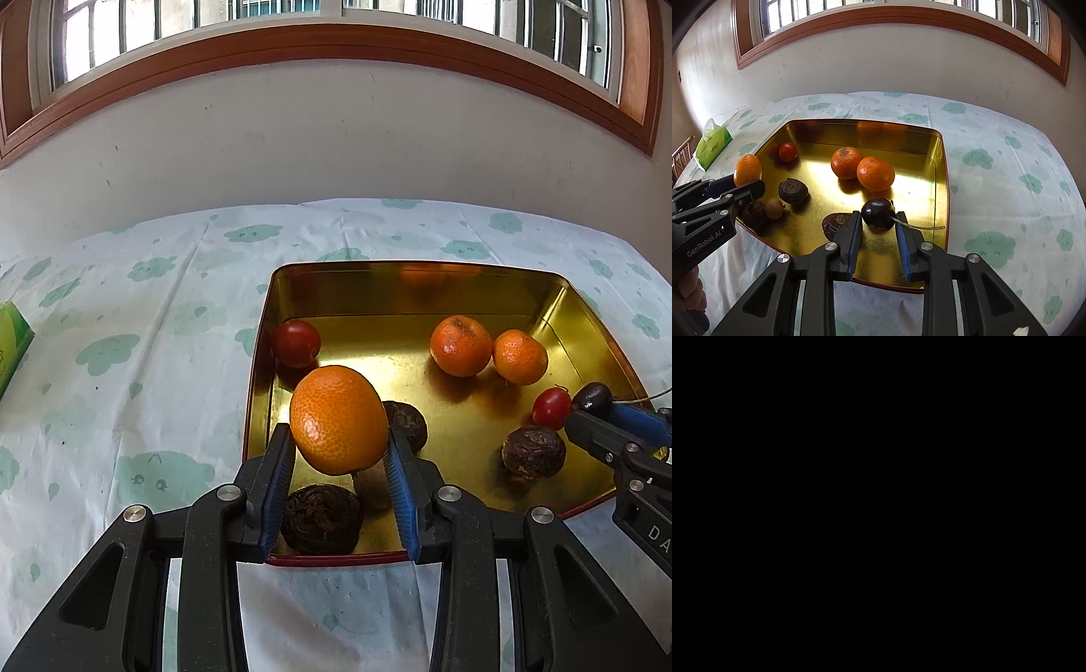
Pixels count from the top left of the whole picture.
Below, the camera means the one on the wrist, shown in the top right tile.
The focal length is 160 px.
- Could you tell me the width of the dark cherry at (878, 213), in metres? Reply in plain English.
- Measured across, the dark cherry at (878, 213) comes to 0.025 m.
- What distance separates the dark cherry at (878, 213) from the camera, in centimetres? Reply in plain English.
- The dark cherry at (878, 213) has a depth from the camera of 11.0 cm.
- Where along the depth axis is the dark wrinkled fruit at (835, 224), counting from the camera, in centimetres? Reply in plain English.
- The camera is separated from the dark wrinkled fruit at (835, 224) by 13.3 cm.
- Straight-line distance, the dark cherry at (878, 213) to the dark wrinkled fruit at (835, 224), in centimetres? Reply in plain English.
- The distance of the dark cherry at (878, 213) from the dark wrinkled fruit at (835, 224) is about 4.8 cm.
